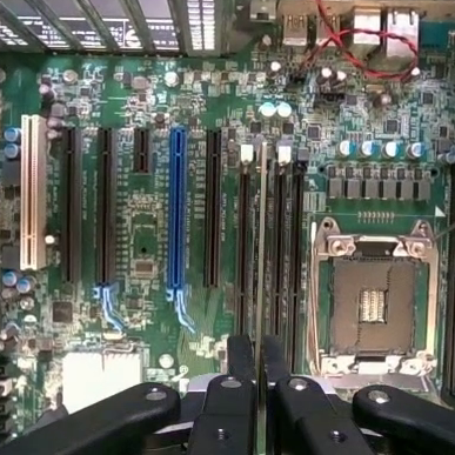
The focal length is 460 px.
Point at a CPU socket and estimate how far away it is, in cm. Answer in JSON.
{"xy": [373, 306], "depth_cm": 27.0}
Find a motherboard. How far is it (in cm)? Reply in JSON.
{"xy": [146, 235], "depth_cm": 26.7}
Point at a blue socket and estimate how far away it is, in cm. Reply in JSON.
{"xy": [175, 214], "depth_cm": 25.7}
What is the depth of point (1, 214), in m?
0.263
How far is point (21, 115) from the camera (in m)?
0.248
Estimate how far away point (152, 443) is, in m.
0.096
